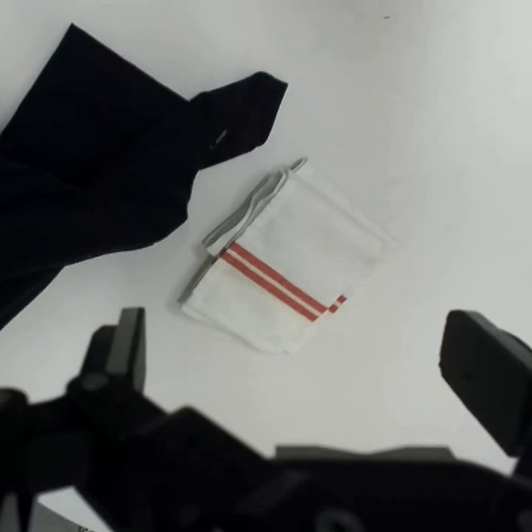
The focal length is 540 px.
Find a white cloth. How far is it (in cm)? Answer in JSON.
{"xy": [295, 248], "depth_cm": 55.2}
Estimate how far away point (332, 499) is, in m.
0.077
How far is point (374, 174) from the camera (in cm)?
52.5
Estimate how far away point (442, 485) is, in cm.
9.0
